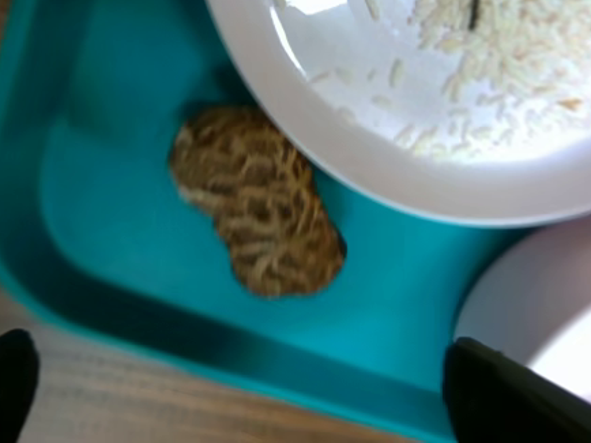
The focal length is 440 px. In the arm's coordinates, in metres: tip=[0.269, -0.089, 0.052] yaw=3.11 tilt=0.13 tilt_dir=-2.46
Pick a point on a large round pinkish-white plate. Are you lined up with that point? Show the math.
Large round pinkish-white plate: at (350, 116)
Going straight down, the gripper lands at: (226, 261)
Gap right in the image ≈ 0.038 m
Gap up in the image ≈ 0.041 m
Image right, in the arm's axes = (cos(yaw), sin(yaw)) = (cos(3.11), sin(3.11)) = (-1.000, 0.032)
Image up, in the arm's axes = (-sin(yaw), cos(yaw)) = (-0.032, -1.000)
Move = gap right × image right + gap up × image up = 0.038 × (-1.000, 0.032) + 0.041 × (-0.032, -1.000) = (-0.039, -0.040) m
New position = tip + move = (0.269, -0.089) + (-0.039, -0.040) = (0.230, -0.129) m
Length of the move = √((-0.039)² + (-0.040)²) = 0.056 m
Lined up (within 0.02 m)? 0.056 ≥ 0.02, so no
